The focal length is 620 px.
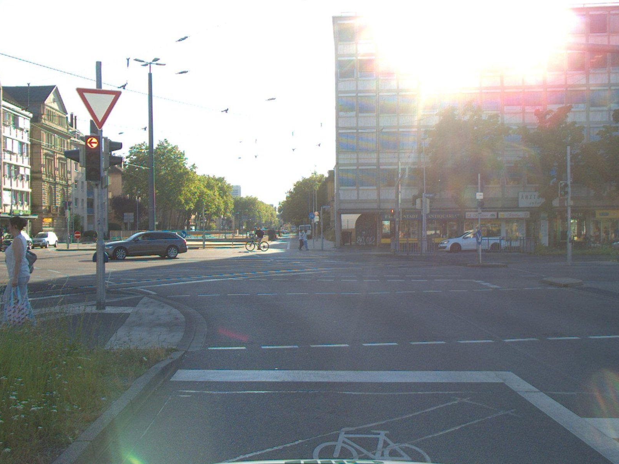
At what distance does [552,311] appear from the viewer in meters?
11.9

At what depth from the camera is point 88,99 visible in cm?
1154

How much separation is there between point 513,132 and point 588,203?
10.7m

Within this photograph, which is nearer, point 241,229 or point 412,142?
point 412,142

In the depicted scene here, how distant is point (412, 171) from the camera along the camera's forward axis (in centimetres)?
5349

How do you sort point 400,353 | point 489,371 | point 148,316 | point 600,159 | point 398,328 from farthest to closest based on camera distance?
point 600,159 → point 148,316 → point 398,328 → point 400,353 → point 489,371

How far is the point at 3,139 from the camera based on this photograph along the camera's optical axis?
7399cm

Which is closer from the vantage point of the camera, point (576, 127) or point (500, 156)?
point (576, 127)

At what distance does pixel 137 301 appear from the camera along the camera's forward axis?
12904 mm

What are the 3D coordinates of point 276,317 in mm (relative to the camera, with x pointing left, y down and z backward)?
(585, 1439, -11008)

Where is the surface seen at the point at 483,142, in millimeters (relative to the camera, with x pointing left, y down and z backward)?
(-13121, -6475, -47413)

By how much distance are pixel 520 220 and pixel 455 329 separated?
156 feet

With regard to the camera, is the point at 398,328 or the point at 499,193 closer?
the point at 398,328

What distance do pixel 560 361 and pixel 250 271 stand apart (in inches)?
631

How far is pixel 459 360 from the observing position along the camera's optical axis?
7.39m

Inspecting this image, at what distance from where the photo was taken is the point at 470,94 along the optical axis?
54730 mm

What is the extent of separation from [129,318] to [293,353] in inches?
164

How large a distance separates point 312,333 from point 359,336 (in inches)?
27.5

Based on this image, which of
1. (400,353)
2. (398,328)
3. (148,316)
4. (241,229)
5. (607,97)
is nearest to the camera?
(400,353)

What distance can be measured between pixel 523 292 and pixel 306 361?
9.24 m

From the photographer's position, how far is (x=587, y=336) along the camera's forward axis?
30.1 feet

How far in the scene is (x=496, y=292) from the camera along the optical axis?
1516 centimetres

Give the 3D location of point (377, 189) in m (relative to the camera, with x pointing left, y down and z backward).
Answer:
(-5.98, -3.56, -55.36)
